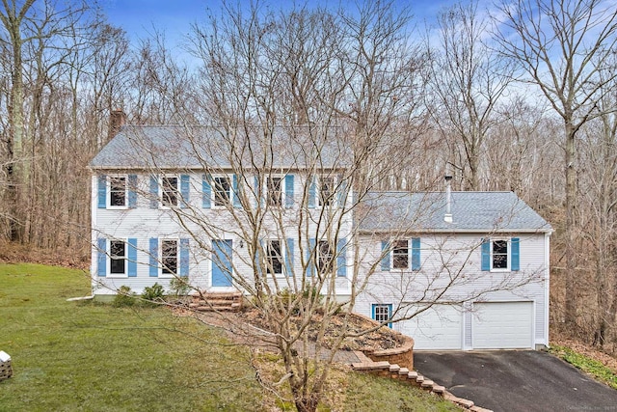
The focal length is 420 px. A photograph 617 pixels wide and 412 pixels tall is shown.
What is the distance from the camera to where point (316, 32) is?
6.42m

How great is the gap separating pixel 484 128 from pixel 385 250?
65.4 feet

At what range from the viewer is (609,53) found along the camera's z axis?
1628 centimetres

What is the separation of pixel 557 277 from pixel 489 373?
9669 mm

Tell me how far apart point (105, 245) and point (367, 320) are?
28.8 feet

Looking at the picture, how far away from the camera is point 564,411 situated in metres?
9.38

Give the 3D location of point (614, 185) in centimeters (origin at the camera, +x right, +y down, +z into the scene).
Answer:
(1247, -82, 1727)

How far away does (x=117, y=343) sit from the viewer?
9266mm

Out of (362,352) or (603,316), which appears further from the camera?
(603,316)

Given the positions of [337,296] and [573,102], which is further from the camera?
[573,102]

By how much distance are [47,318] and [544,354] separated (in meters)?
14.8

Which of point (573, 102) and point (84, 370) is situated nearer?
point (84, 370)

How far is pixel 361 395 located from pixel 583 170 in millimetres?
18704

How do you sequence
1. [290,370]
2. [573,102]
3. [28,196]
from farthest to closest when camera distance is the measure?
[28,196], [573,102], [290,370]

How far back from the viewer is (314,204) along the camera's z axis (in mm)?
12391

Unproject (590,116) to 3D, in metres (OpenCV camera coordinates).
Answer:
(10.79, -3.43, 16.22)

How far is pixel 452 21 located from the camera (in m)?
22.2

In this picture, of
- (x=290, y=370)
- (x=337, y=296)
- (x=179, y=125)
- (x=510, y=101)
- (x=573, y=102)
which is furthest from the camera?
(x=510, y=101)

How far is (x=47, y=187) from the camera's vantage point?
22781mm

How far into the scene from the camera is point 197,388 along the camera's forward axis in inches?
281

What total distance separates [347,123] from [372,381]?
203 inches

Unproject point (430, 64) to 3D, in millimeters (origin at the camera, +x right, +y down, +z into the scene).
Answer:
(2356, -2738, 8188)

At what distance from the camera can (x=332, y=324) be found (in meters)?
10.9
